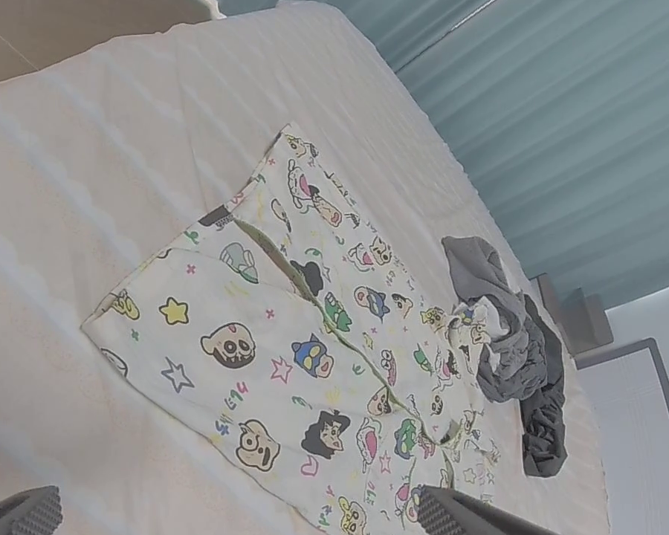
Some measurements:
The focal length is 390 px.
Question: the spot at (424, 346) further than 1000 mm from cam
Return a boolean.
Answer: false

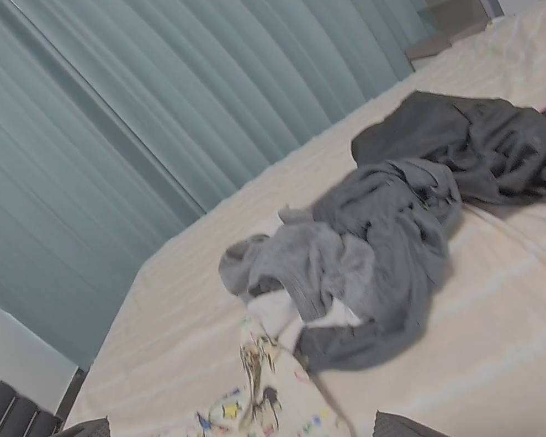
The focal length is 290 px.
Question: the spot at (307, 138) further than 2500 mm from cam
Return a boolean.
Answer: false

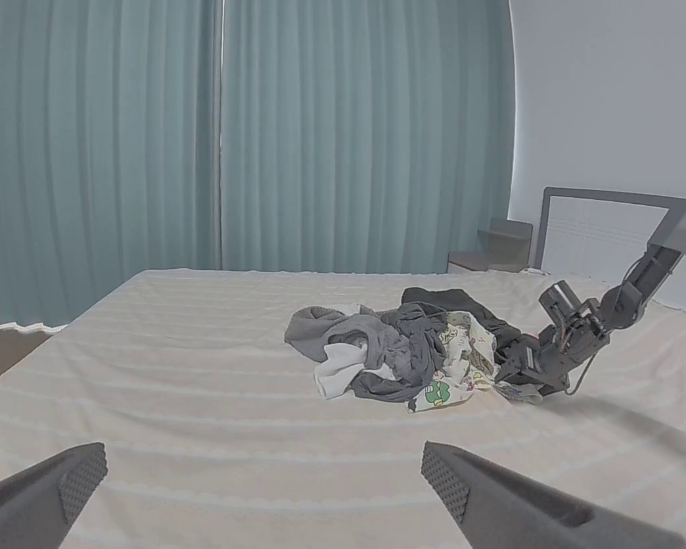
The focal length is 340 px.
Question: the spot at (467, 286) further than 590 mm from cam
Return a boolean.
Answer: true

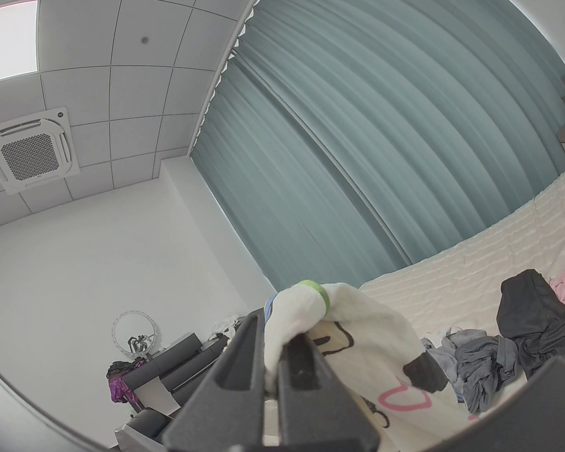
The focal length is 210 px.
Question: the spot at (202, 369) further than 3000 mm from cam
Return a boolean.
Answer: false

